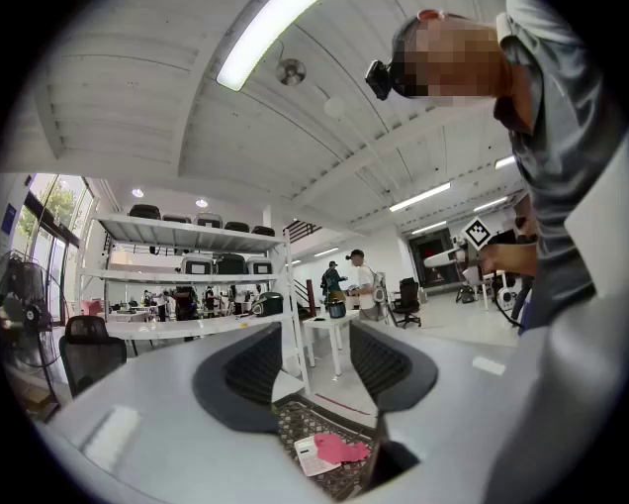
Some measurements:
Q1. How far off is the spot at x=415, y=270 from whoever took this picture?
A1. 5.29 m

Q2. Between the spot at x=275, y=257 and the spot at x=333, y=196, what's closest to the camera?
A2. the spot at x=275, y=257

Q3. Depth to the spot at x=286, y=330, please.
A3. 1.86 m

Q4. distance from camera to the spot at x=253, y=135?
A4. 1.34 m

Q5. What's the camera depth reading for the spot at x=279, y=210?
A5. 2.42 m

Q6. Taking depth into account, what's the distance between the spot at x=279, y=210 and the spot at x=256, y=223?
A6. 1.94 m

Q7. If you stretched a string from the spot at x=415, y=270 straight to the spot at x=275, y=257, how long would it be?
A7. 5.71 m

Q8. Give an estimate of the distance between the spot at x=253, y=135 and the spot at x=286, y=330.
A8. 2.43 m

